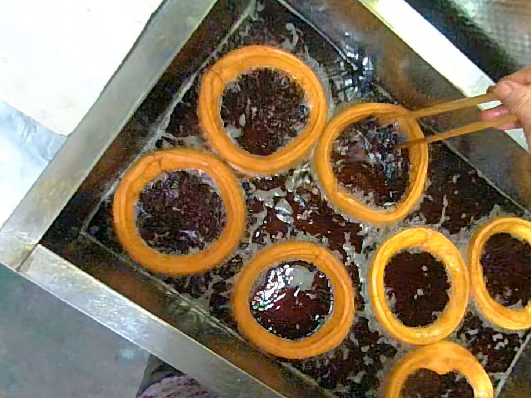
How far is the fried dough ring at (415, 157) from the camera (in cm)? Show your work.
Endpoints: (371, 102), (371, 225)
True size ≈ 20.0 cm
Size in the image = 225 − 102 = 123 px
Focal length ≈ 350 px
Distance from the camera = focal length × true size ÷ size in the image = 350 × 20.0 ÷ 123 = 56.9 cm
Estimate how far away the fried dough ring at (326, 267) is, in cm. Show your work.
Endpoints: (230, 299), (354, 299)
True size ≈ 19.7 cm
Size in the image = 354 − 230 = 124 px
Distance from the camera = focal length × true size ÷ size in the image = 350 × 19.7 ÷ 124 = 55.6 cm
